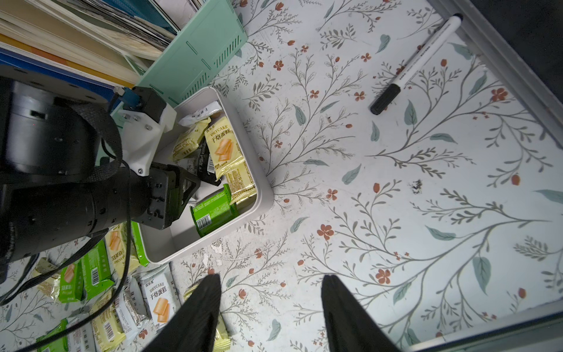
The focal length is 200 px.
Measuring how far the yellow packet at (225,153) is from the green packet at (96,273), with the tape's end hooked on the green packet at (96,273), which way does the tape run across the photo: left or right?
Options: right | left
right

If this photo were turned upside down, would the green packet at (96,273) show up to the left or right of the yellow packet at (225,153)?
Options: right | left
right

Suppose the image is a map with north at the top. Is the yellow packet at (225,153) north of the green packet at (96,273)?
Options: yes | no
yes

